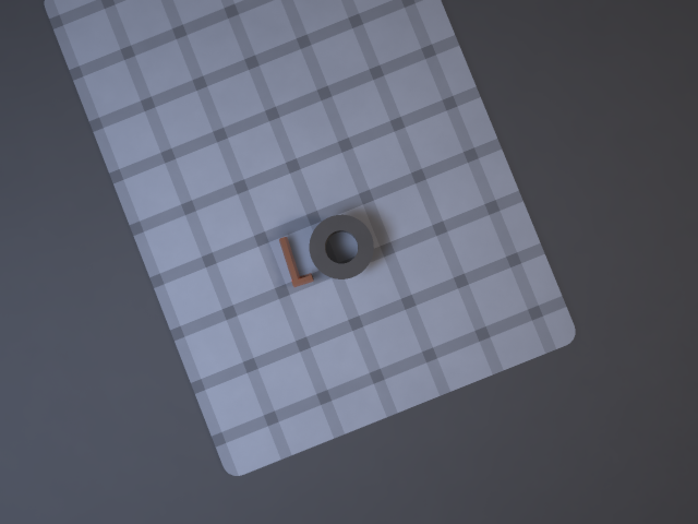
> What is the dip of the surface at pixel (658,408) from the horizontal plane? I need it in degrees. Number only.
0
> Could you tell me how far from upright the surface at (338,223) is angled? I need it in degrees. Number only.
90
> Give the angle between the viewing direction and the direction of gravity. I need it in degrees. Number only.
1
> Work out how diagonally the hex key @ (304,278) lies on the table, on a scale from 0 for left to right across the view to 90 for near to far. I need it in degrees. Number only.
72
